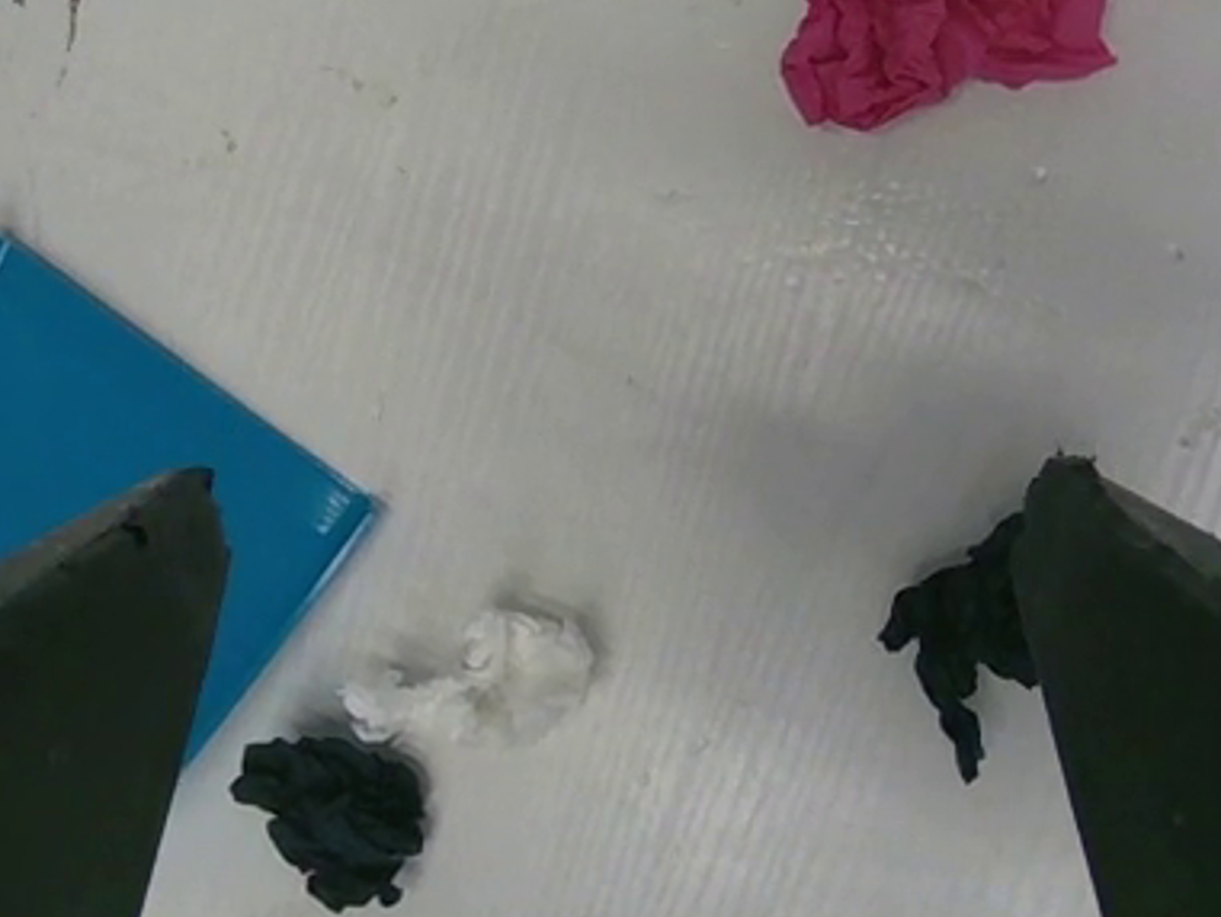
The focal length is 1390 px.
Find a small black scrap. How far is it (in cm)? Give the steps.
Position in the image: (331, 787)
Edges: (270, 824), (424, 824)
Apparent size = 424 − 270 = 154 px
Actual size ≈ 3.4 cm
Distance from the camera = focal length × actual size ÷ apparent size = 1390 × 3.4 ÷ 154 = 30.7 cm
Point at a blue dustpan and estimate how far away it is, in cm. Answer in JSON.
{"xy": [36, 408], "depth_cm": 34.0}
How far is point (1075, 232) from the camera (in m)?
0.274
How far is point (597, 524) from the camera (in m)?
0.301
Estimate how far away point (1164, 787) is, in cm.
10.9
